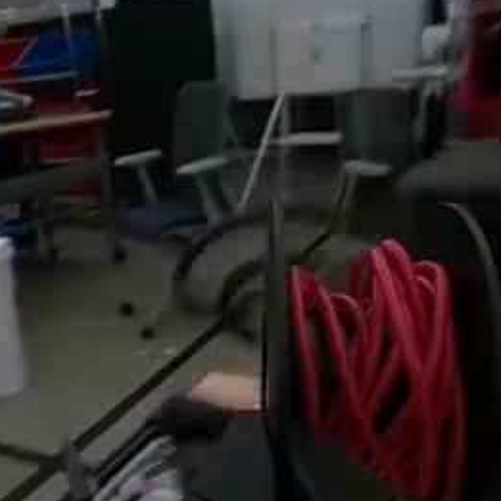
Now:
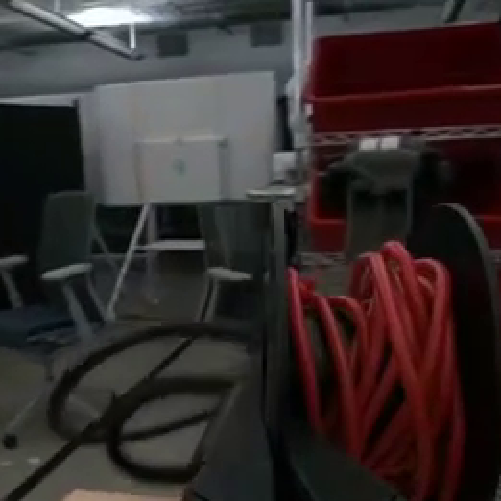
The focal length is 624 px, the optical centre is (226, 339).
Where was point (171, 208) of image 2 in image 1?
[307, 98]
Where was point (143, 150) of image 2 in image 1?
[278, 36]
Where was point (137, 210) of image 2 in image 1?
[270, 102]
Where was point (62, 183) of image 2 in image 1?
[194, 74]
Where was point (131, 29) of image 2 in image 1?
out of view
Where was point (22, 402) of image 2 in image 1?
[158, 294]
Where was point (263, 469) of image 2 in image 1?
on the gripper
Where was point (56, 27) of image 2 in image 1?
out of view
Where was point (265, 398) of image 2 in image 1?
on the gripper
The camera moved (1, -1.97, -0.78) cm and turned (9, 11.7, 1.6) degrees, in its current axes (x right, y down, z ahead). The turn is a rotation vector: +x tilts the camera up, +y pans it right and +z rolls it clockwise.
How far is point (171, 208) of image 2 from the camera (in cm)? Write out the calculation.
Match in image 1: (307, 98)
Lens distortion: small
Without the rotation = (307, 98) rotated by (-9, -11.7, -1.6) degrees = (173, 206)
Disparity in x = 173 - 171 = 2 px, too small to triangulate
Depth by eye: about 518.5 cm
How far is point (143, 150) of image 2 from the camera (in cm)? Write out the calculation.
Match in image 1: (278, 36)
Lens distortion: small
Without the rotation = (278, 36) rotated by (-9, -11.7, -1.6) degrees = (144, 149)
Disparity in x = 144 - 143 = 1 px, too small to triangulate
Depth by eye: about 495.6 cm
